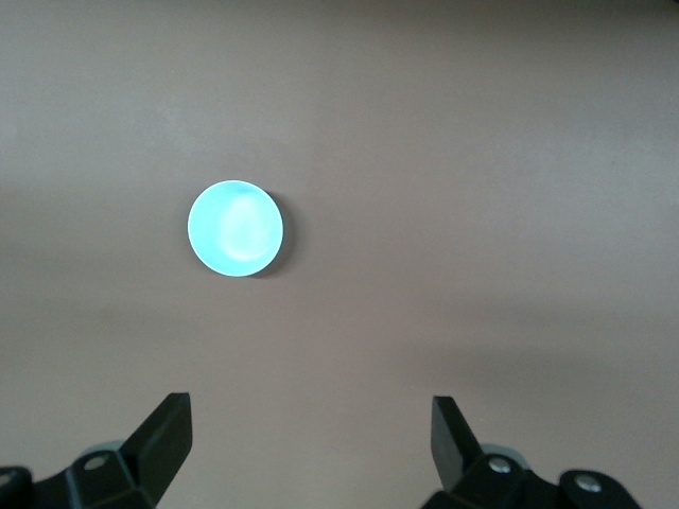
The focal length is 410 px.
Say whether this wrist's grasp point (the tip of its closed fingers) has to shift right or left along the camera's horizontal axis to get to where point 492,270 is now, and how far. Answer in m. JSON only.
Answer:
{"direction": "right", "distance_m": 0.210}

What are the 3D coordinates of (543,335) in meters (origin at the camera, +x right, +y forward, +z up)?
(0.271, 0.549, -0.107)

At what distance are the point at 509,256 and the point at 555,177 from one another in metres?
0.115

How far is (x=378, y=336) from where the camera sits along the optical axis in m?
0.561

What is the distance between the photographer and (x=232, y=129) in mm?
538

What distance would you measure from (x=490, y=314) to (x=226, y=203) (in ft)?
1.250

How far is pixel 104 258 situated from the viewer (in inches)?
22.33

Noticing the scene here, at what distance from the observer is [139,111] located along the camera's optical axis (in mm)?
540

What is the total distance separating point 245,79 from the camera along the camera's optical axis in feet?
1.735

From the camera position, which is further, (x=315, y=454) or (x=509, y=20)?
(x=315, y=454)

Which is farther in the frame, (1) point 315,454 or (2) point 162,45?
(1) point 315,454

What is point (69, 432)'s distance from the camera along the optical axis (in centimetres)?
60.3

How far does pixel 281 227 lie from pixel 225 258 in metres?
0.094

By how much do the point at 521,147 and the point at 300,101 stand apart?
0.950 feet

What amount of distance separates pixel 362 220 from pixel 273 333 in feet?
0.652

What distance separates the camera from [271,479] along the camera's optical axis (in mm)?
597

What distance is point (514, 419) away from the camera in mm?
565

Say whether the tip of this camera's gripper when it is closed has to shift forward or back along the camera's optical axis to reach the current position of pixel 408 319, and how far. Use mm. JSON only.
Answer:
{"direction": "forward", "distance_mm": 392}

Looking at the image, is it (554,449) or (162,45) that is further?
(554,449)

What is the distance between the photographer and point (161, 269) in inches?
22.26

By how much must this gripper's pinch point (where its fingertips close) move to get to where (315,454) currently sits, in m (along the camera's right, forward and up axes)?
(-0.027, 0.424, -0.226)

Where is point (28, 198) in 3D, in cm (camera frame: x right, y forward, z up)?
(-43.4, 56.2, 7.9)

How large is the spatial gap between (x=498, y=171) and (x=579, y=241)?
0.142m

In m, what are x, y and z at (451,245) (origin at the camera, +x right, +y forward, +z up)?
(0.144, 0.542, 0.014)

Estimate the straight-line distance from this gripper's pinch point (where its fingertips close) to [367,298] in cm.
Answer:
39.5
